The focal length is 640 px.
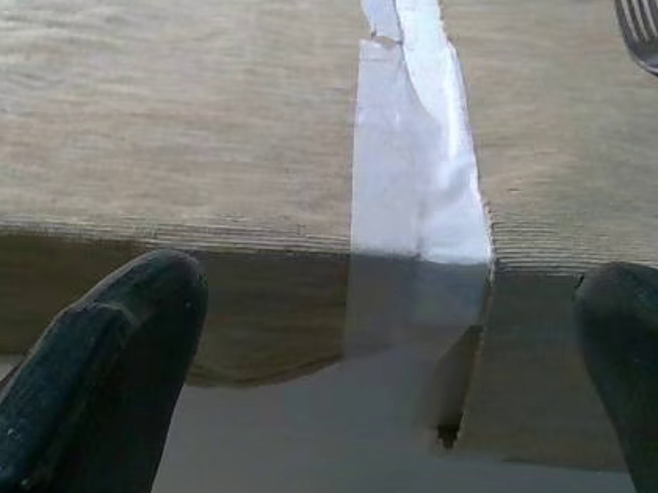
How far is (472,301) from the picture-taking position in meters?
0.215

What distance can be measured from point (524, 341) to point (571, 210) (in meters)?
0.050

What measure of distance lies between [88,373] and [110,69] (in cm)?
22.3

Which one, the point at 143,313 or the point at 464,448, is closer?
the point at 143,313

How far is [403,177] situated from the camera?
0.224 metres

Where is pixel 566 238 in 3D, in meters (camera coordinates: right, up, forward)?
(0.079, 0.003, 0.207)

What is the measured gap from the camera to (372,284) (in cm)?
21.1

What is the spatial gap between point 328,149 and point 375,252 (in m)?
0.051

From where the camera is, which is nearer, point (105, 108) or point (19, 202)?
point (19, 202)

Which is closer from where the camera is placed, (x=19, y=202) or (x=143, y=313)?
(x=143, y=313)

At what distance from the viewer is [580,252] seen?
0.667ft

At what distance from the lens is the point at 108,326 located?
7.2cm

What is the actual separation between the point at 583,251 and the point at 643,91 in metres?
0.106

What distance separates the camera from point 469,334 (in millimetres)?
235

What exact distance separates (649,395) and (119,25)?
27.4 cm

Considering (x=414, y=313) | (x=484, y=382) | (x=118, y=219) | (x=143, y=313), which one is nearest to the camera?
(x=143, y=313)

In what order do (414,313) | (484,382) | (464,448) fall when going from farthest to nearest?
(464,448)
(484,382)
(414,313)

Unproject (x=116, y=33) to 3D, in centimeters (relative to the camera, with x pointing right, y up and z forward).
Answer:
(-9.5, 9.5, 28.0)

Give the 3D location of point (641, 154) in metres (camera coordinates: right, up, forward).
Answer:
(0.120, 0.035, 0.238)

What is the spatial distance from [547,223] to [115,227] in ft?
0.469

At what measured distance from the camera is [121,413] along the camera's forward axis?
72mm

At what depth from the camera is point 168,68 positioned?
26.4 cm

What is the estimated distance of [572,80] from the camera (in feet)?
0.885
